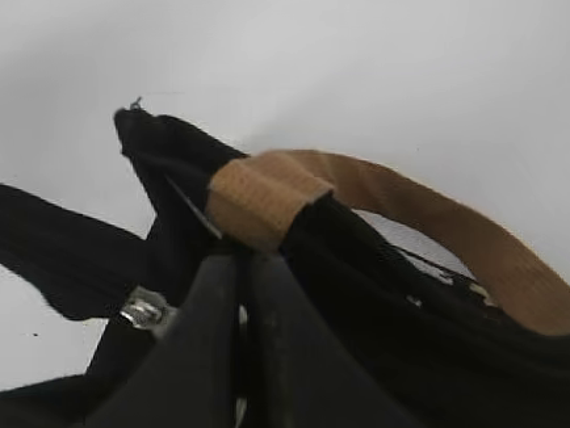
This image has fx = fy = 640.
Prompt: please estimate depth for the surface at <411, 80>
Response: It's roughly 0.385 m from the lens.

Prompt: What's the length of the vector from the surface at <272, 386> to the surface at <209, 0>?
Response: 0.353 m

Prompt: What distance is the surface at <462, 139> from the camera at?
Response: Approximately 0.378 m.

Prompt: Tell me the distance from the camera to the surface at <209, 0>.
Response: I'd estimate 0.394 m.

